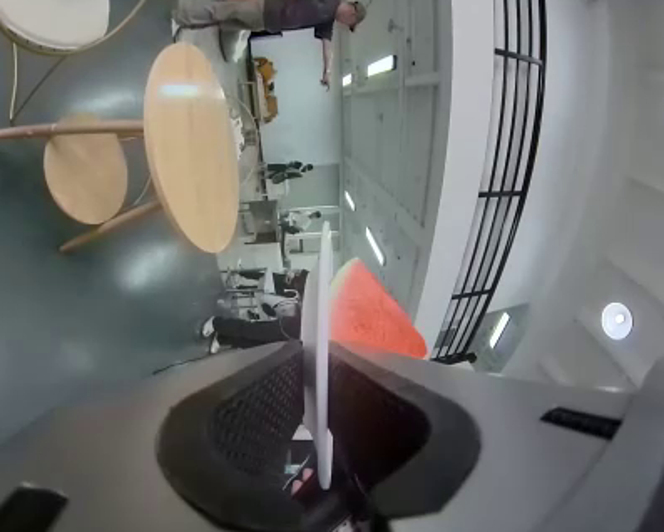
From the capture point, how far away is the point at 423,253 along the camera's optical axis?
2846 mm

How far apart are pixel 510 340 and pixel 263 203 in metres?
5.679

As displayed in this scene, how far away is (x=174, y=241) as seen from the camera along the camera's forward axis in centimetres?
167.1

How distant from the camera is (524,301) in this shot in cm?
393.9

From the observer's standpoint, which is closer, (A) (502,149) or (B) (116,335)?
(B) (116,335)

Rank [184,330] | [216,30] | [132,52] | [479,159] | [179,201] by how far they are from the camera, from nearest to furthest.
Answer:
1. [179,201]
2. [132,52]
3. [184,330]
4. [479,159]
5. [216,30]

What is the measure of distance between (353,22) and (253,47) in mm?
5094

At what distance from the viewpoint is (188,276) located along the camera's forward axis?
1.882 m

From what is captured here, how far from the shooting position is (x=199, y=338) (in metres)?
2.015

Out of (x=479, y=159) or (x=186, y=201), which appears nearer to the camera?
(x=186, y=201)

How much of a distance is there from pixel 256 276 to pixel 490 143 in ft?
10.386

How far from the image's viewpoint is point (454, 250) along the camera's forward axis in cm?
265.8

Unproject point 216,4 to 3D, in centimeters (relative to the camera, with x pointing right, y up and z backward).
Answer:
(-84.9, 192.5, -114.2)

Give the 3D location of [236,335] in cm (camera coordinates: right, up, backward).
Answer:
(-88.5, -67.7, -230.0)

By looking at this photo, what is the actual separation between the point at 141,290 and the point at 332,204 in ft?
20.543

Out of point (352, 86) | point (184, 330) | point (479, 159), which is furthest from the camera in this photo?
point (352, 86)

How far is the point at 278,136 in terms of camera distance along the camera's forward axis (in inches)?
235.33

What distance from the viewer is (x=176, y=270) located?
5.546ft

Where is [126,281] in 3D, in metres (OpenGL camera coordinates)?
(-1.074, -0.125, -1.106)

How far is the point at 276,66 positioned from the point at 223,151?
6.239 m

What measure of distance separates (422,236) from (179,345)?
9.038 ft

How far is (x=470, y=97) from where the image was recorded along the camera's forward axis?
1756mm

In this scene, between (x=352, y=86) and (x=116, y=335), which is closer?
(x=116, y=335)
